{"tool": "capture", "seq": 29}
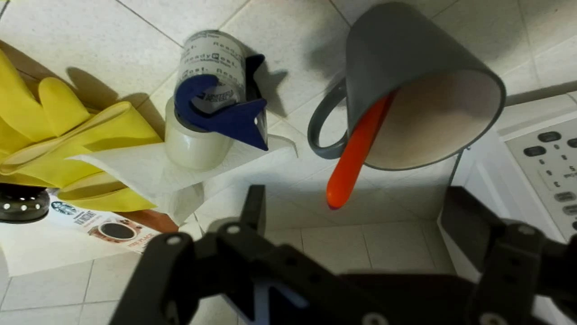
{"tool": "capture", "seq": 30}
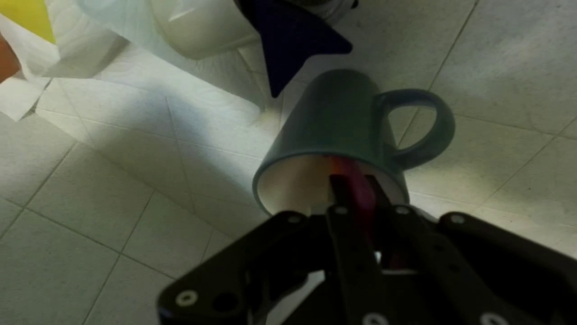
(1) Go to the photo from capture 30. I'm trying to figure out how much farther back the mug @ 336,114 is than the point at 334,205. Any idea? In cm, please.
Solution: It's 5.2 cm farther away.
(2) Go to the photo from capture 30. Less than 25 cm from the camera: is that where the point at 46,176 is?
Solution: no
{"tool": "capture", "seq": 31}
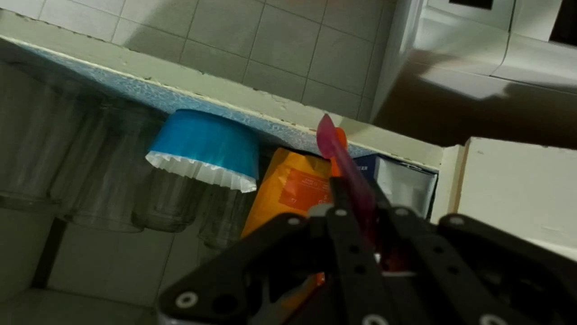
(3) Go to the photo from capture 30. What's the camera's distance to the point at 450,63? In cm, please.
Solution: Looks like 22.7 cm.
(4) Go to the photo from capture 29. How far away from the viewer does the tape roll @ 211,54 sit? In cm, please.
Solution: Roughly 23.5 cm.
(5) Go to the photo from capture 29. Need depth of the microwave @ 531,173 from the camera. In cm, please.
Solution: Maybe 28.4 cm.
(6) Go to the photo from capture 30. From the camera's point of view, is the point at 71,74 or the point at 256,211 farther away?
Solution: The point at 256,211.
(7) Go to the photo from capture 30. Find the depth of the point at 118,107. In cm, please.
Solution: Close to 33.0 cm.
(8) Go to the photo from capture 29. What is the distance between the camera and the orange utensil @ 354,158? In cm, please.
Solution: Somewhere near 20.0 cm.
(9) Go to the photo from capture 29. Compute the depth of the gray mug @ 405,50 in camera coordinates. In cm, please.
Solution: 19.7 cm.
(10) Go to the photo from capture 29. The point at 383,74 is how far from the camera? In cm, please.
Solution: I'd estimate 19.5 cm.
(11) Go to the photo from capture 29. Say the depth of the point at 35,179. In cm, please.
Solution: Close to 31.1 cm.
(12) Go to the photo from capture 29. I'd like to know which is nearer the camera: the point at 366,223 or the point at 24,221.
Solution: The point at 24,221, I think.
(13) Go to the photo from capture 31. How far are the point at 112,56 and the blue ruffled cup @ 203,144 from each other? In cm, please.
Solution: Just about 10.1 cm.
